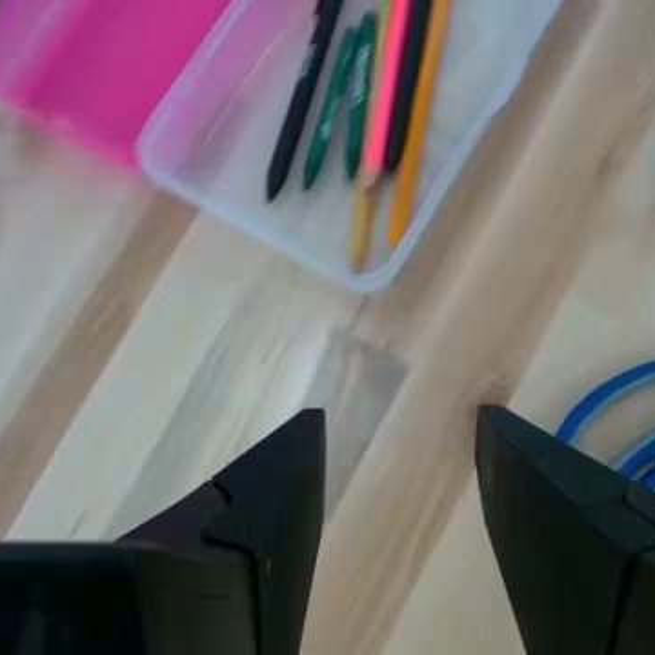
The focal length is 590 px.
<question>During a left-to-right gripper sweep in the camera's view, is the pen at column 279, row 181 reached before or after the gripper's present spot?</question>
<answer>Before</answer>
<question>After trading the spots of the orange pencil at column 408, row 190 and the pen at column 279, row 181, which way would the pen at column 279, row 181 have moved in the picture, left or right?</question>
<answer>Right</answer>
